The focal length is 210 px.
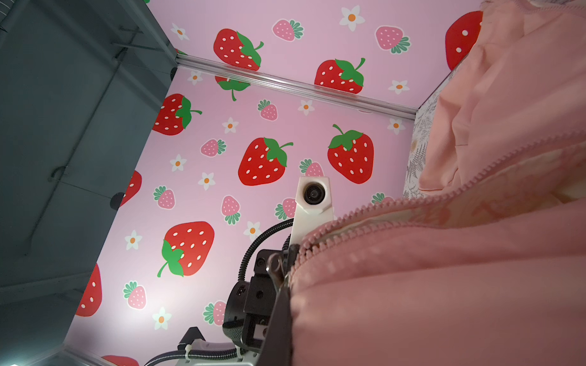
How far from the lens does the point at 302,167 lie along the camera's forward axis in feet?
2.499

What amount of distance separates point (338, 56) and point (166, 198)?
73.3 centimetres

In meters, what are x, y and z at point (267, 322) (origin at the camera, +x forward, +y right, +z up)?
(0.169, -0.020, -0.102)

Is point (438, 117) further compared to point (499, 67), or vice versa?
point (438, 117)

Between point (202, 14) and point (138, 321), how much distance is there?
3.064 feet

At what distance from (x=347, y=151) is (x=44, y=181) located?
309.7 cm

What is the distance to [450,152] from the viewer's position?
1.211ft

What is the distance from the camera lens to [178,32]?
75.9cm

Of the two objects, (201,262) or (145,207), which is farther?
(145,207)

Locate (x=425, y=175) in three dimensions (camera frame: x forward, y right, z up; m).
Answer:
(0.402, 0.252, 0.013)

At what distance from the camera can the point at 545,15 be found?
0.747 feet

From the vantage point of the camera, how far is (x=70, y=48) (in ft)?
7.094

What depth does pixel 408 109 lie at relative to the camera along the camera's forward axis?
2.460ft

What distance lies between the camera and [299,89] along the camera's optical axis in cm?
80.8

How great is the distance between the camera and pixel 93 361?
0.672 meters

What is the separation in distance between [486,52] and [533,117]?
172 millimetres

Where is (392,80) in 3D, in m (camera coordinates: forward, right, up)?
(0.665, 0.315, 0.302)

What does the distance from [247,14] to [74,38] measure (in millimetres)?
2798

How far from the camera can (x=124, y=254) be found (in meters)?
0.739

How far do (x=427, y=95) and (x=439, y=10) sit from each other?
0.860 feet

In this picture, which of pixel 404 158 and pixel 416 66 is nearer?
pixel 416 66

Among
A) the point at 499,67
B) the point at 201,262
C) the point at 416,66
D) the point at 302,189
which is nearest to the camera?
the point at 302,189

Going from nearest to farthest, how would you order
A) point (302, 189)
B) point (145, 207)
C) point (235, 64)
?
1. point (302, 189)
2. point (145, 207)
3. point (235, 64)
